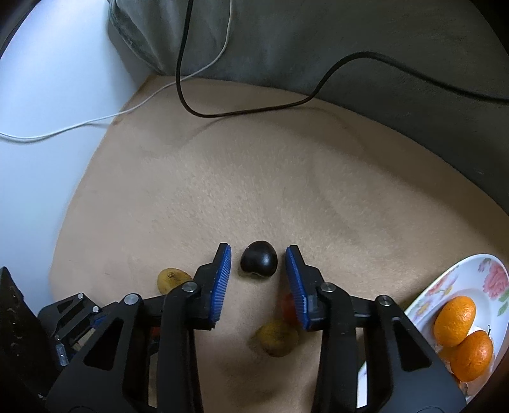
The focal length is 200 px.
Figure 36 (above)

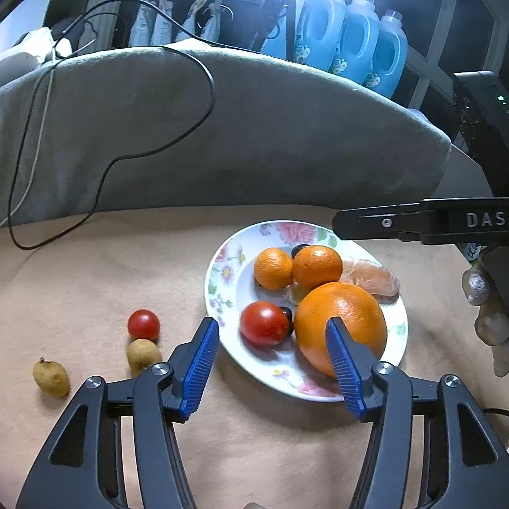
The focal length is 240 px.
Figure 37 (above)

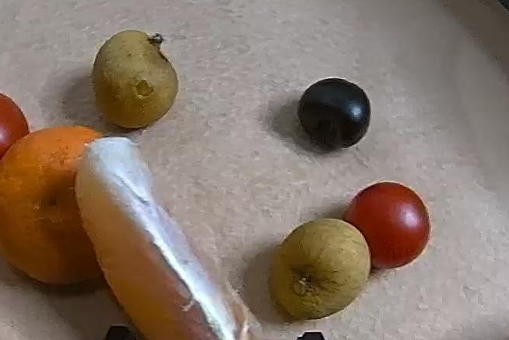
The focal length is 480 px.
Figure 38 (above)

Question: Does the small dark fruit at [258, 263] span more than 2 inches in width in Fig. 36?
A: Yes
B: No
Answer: B

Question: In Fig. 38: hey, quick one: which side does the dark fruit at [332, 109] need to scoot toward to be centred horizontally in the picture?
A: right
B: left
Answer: B

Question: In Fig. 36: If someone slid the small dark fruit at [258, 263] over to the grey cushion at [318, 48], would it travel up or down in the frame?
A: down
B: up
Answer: B

